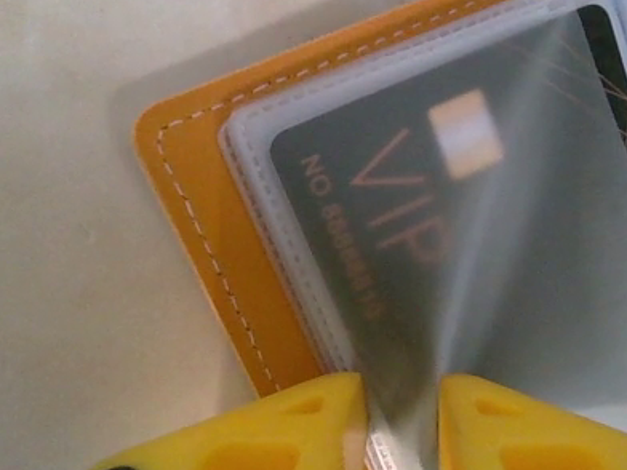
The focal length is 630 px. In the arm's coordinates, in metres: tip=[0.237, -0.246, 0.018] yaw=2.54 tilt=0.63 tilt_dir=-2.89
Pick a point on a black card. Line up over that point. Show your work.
Black card: pixel (419, 186)
Spot straight below the gripper: (398, 405)
Error right in the image: about 0.002 m
Error up in the image: about 0.033 m
Image right, in the arm's axes = (cos(yaw), sin(yaw)) = (cos(2.54), sin(2.54)) = (-0.824, 0.566)
Image up, in the arm's axes = (-sin(yaw), cos(yaw)) = (-0.566, -0.824)
Move = error right * image right + error up * image up = 0.002 * (-0.824, 0.566) + 0.033 * (-0.566, -0.824) = (-0.020, -0.026) m
Target = tip + move = (0.237, -0.246) + (-0.020, -0.026) = (0.217, -0.272) m
Distance to move = sqrt((-0.020)^2 + (-0.026)^2) = 0.033 m
Lined up before moving (within 0.02 m)? 0.033 >= 0.02, so no
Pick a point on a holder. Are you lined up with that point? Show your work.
Holder: pixel (197, 203)
Spot straight below the gripper: (398, 405)
Error right in the image: about -0.028 m
Error up in the image: about 0.030 m
Image right, in the arm's axes = (cos(yaw), sin(yaw)) = (cos(2.54), sin(2.54)) = (-0.824, 0.566)
Image up, in the arm's axes = (-sin(yaw), cos(yaw)) = (-0.566, -0.824)
Move = error right * image right + error up * image up = -0.028 * (-0.824, 0.566) + 0.030 * (-0.566, -0.824) = (0.006, -0.041) m
Target = tip + move = (0.237, -0.246) + (0.006, -0.041) = (0.243, -0.287) m
Distance to move = sqrt(0.006^2 + (-0.041)^2) = 0.041 m
Lined up (within 0.02 m)? 0.041 >= 0.02, so no
